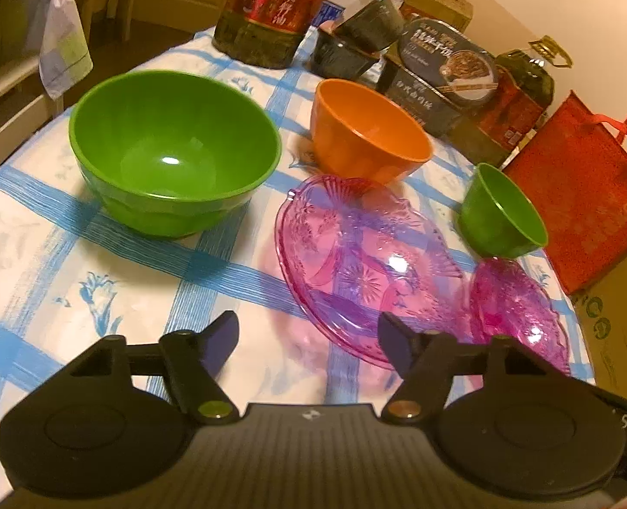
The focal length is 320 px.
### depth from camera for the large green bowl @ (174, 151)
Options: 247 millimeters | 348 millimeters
247 millimeters

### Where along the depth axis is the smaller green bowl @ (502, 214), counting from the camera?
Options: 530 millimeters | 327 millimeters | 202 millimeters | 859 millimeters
327 millimeters

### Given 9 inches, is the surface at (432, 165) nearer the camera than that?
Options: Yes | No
No

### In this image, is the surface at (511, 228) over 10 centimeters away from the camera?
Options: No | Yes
Yes

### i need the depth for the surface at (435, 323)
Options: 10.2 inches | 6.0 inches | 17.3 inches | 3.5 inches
10.2 inches

